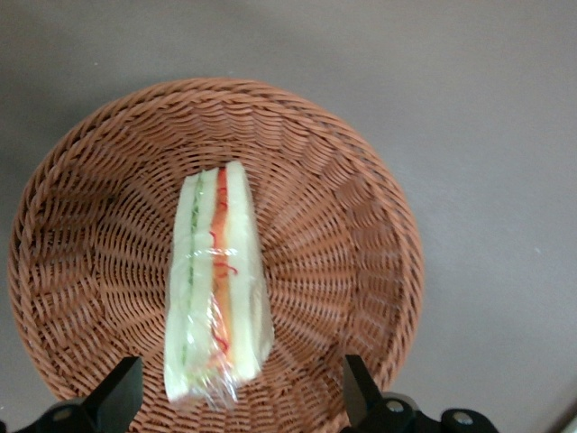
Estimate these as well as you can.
What's the distance to the sandwich from the camera position, in cm? Answer "absent" if you can't see it. 19.8
